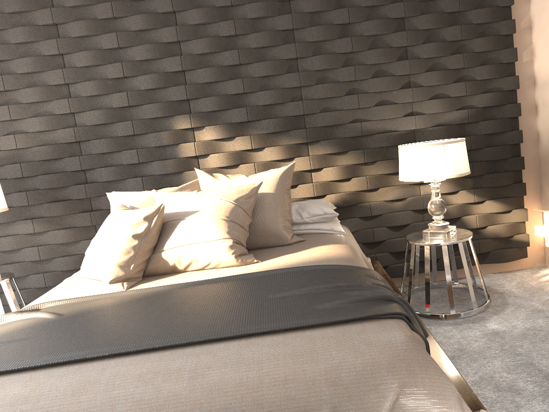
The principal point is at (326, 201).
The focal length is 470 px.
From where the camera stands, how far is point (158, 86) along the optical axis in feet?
10.7

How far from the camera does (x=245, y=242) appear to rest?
2.54 metres

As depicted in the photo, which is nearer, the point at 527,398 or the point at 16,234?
the point at 527,398

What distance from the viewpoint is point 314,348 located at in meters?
1.49

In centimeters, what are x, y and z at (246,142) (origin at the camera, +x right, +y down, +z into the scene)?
(-57, -42, 338)

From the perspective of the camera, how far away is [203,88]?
10.9 feet

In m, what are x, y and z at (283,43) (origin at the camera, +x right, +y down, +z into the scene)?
(-0.30, -1.12, 3.33)

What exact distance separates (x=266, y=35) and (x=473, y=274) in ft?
7.30

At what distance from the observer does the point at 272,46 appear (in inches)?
131

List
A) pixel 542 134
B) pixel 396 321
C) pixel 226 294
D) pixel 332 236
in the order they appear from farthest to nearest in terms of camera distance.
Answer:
pixel 542 134, pixel 332 236, pixel 226 294, pixel 396 321

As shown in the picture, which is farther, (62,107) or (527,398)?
(62,107)

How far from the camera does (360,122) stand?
346 cm

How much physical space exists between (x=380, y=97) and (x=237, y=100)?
1036 millimetres

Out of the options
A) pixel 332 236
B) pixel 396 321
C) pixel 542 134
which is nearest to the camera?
pixel 396 321

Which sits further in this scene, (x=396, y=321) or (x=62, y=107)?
(x=62, y=107)

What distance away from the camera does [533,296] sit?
3167 mm

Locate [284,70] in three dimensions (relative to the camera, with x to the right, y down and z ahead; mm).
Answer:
(-297, -931, 3346)

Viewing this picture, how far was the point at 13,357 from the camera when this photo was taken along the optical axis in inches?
62.6

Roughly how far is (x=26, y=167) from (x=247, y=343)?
2620 millimetres

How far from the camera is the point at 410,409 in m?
1.37

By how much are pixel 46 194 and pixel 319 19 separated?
7.53 ft

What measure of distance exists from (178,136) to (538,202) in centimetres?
277

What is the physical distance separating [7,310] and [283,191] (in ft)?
7.49
